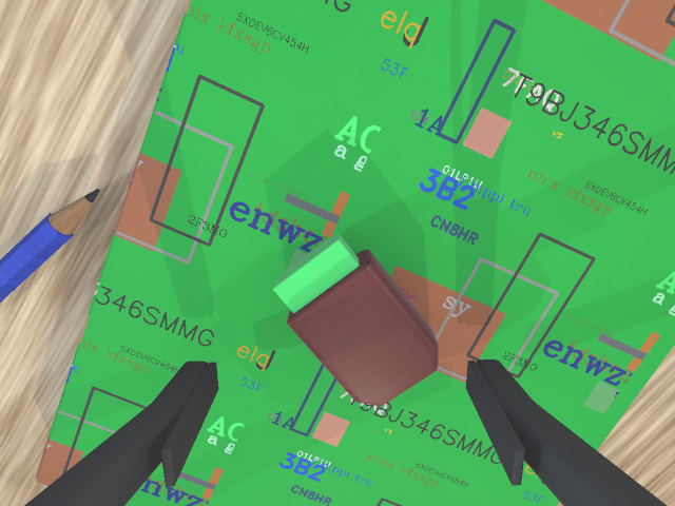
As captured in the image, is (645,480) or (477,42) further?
(645,480)

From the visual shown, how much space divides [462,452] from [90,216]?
0.471ft

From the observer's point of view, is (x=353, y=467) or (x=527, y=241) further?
(x=353, y=467)

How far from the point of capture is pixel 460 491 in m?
0.159

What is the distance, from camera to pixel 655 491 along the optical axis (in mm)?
174

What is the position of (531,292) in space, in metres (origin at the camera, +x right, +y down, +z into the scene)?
(0.057, 0.012, 0.138)

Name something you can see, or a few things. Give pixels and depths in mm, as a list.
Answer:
- plug (358,322): 124 mm
- book (420,172): 129 mm

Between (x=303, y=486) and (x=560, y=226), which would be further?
(x=303, y=486)

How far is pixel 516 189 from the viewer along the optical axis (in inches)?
5.10

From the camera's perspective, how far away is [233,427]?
0.154m

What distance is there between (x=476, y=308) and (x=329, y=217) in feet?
0.170

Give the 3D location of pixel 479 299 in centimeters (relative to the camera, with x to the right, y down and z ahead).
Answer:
(4.2, 1.4, 13.9)

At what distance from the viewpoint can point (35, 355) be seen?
163 millimetres

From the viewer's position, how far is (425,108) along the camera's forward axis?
0.124 metres

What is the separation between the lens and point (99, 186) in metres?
0.146

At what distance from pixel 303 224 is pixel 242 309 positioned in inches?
1.29

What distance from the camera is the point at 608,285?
0.449 ft

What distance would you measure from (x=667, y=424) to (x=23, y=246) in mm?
224
